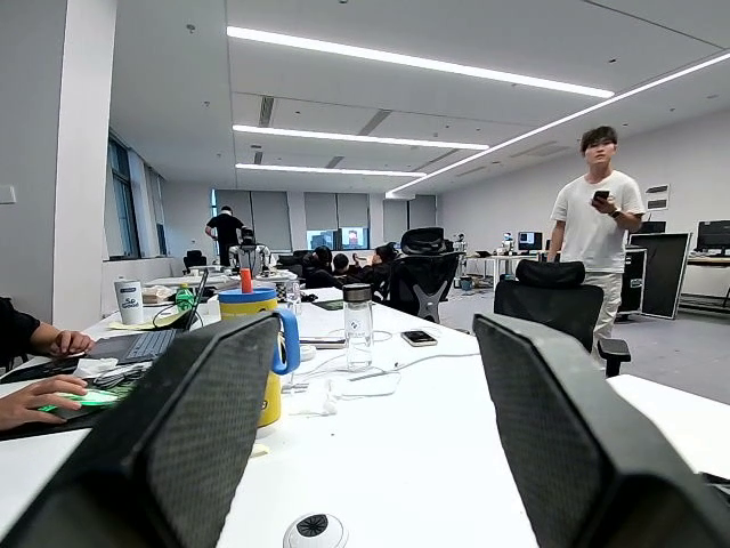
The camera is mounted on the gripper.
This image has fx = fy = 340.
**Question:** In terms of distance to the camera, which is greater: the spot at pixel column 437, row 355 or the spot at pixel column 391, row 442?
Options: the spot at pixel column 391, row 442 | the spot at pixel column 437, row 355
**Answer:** the spot at pixel column 437, row 355

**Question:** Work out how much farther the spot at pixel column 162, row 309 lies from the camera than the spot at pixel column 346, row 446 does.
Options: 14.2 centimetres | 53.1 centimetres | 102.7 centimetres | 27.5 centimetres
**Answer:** 102.7 centimetres

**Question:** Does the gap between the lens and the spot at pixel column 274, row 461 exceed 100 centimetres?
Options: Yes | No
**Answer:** No

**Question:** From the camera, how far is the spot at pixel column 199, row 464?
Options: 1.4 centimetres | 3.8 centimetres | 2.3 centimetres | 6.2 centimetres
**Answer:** 6.2 centimetres

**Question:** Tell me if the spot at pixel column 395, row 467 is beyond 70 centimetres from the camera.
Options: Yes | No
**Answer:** No

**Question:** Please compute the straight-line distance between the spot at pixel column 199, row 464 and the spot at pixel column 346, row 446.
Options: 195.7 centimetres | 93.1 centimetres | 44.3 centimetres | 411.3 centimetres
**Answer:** 44.3 centimetres

